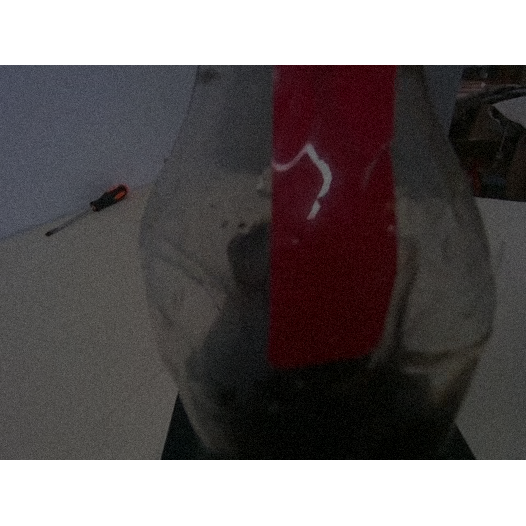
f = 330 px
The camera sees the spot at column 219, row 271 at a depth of 14 centimeters.
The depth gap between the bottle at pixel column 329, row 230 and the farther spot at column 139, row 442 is 13 centimeters.
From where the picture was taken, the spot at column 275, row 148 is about 8 centimeters away.
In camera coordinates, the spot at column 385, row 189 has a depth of 8 centimeters.
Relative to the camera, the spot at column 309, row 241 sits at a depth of 8 centimeters.
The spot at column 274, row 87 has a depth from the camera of 8 centimeters.
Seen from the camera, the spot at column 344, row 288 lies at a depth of 8 centimeters.
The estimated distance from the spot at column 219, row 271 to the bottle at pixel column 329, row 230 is 7 centimeters.
